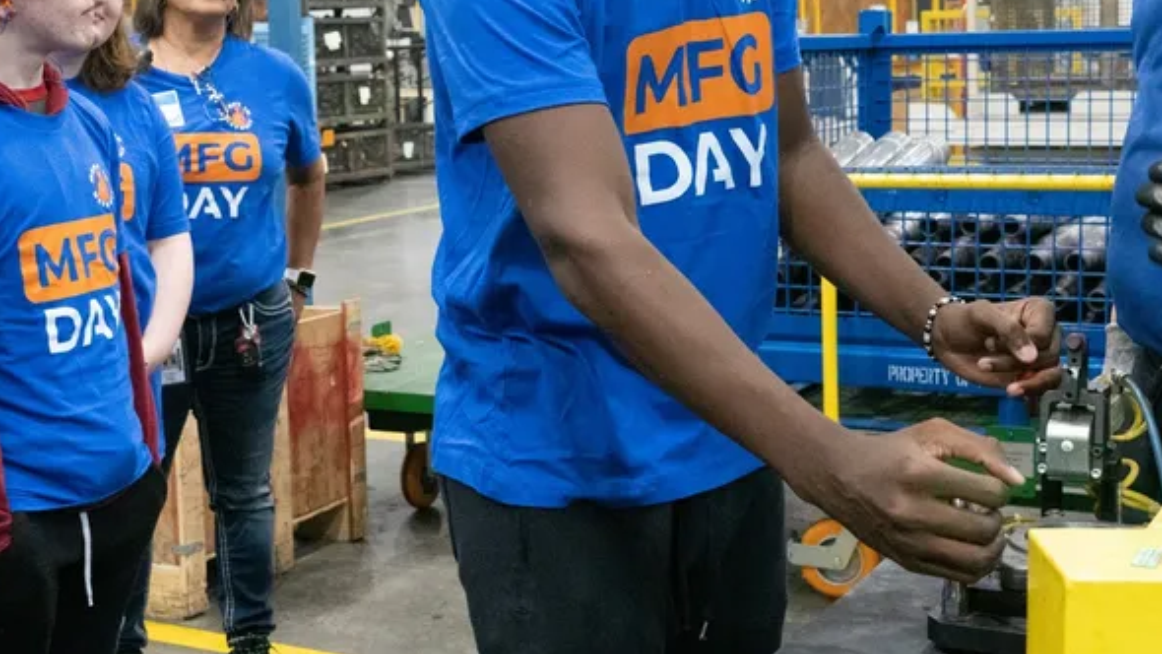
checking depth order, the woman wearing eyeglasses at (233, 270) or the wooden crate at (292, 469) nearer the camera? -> woman wearing eyeglasses
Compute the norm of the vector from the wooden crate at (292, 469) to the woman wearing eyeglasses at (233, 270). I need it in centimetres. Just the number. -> 80
